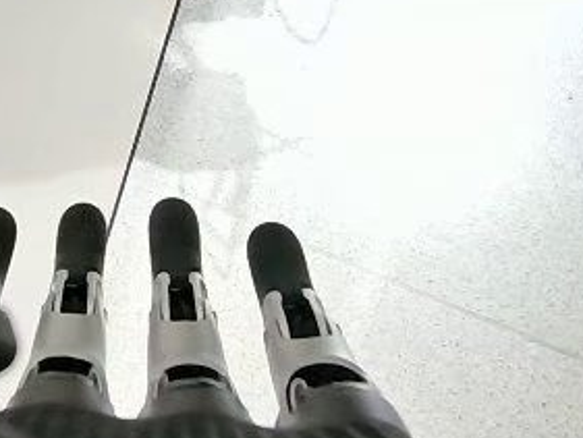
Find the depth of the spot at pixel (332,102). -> Around 61.1 cm
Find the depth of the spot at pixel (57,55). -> Around 35.3 cm
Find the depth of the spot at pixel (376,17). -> Around 58.9 cm
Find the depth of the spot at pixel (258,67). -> Around 59.7 cm
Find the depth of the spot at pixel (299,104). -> Around 61.0 cm
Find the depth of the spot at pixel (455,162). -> Around 62.0 cm
